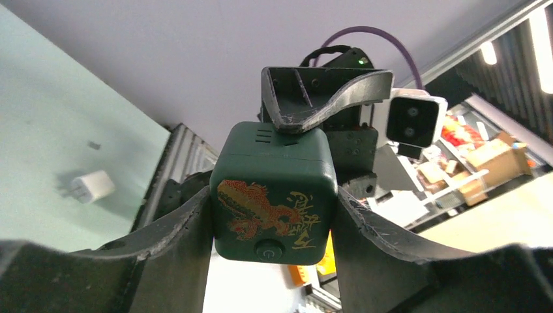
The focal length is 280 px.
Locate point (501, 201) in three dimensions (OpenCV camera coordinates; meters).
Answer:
(2.190, 0.432, 2.721)

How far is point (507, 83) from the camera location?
2.778 meters

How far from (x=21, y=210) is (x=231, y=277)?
37.8 cm

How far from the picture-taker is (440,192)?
2.884m

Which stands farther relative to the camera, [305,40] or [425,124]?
[305,40]

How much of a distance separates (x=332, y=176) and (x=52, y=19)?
2.417 feet

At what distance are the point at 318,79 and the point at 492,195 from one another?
11.645 feet

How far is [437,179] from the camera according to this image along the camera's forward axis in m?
2.924

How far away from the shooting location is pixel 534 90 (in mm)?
2540

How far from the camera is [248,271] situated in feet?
2.130

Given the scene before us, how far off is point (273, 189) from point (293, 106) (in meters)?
0.065

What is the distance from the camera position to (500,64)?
2725mm

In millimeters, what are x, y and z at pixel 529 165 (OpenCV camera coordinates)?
(2596, 84, 2873)

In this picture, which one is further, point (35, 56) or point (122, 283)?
point (35, 56)

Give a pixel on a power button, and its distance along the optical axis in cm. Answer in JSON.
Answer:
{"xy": [267, 249], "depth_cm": 13.3}

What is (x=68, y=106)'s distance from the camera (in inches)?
19.83

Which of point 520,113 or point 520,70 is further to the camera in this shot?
point 520,113

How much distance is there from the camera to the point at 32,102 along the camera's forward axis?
17.78 inches
